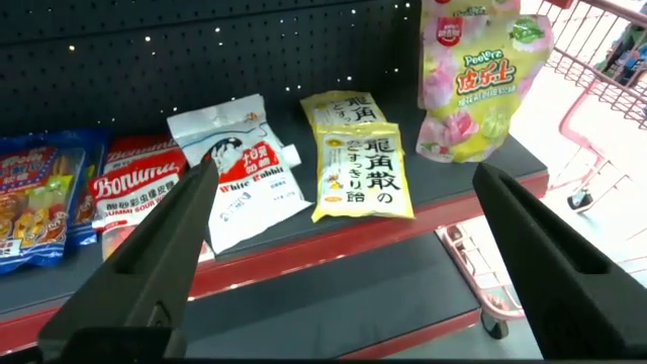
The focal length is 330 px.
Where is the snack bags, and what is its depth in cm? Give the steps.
Pixel: (359, 172)
Edge pixels: (318, 173), (403, 170)
Apparent size = √((403 − 318)² + (173 − 170)²) = 85 px
Actual size ≈ 12.0 cm
Depth = focal length × actual size / apparent size = 330 × 12.0 / 85 = 46.6 cm
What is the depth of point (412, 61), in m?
0.629
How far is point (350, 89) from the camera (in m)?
0.629
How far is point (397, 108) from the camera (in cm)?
60.0
